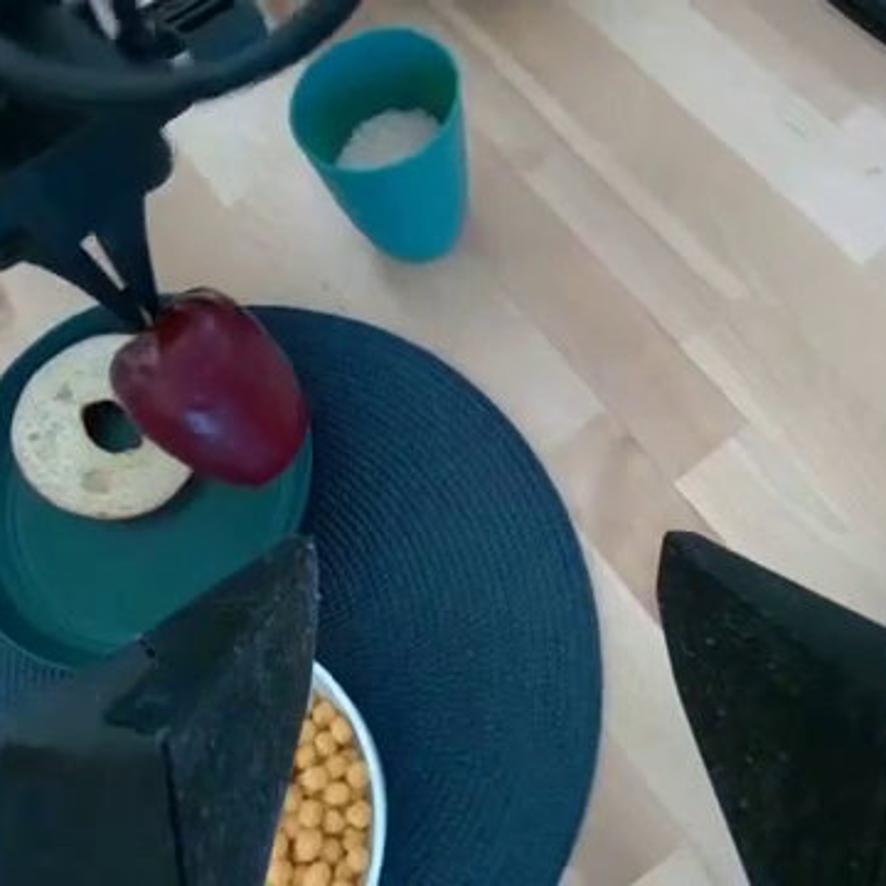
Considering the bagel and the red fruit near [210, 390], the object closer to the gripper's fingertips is the red fruit.
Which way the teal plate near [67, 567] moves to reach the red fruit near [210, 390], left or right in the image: right.
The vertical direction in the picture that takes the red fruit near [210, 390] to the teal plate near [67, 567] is down.
